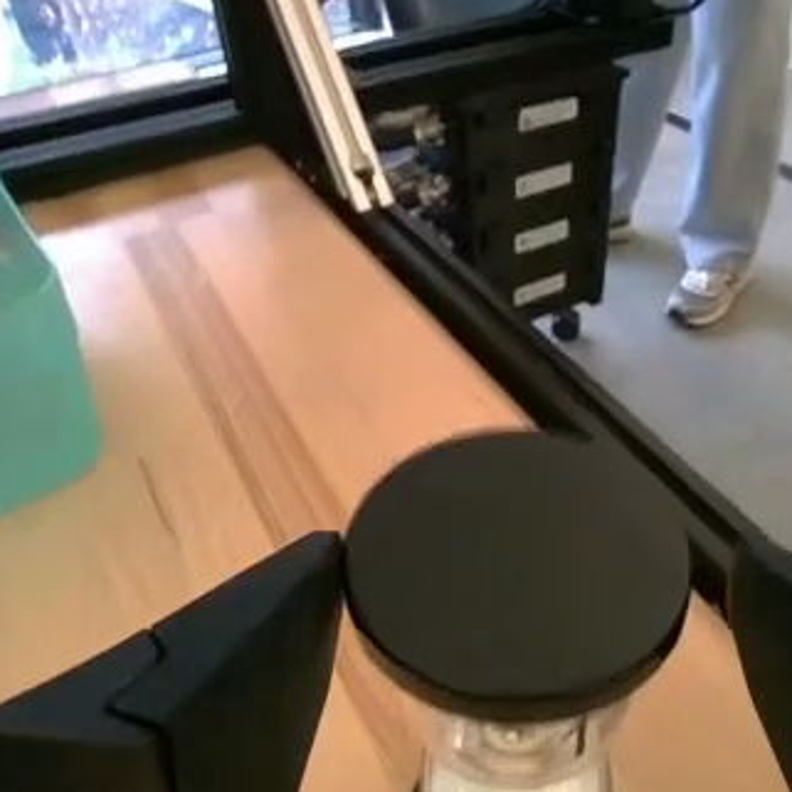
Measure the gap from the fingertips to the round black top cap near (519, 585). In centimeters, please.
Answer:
1.3 cm
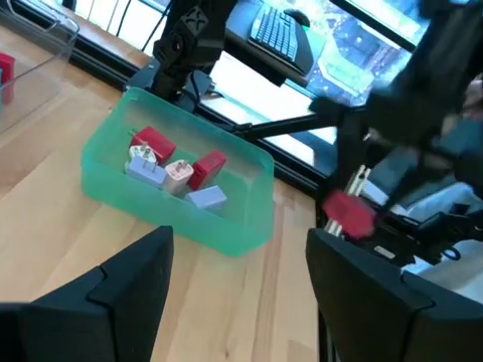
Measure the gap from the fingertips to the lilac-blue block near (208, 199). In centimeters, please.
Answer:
32.9 cm
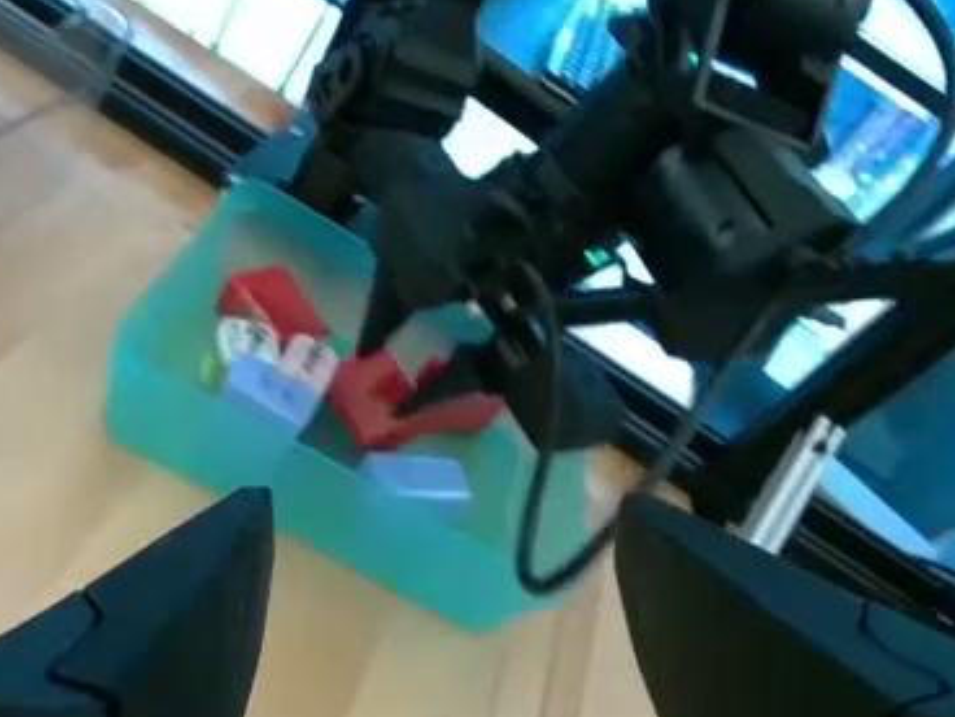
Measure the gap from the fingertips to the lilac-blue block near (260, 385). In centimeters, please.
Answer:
31.3 cm
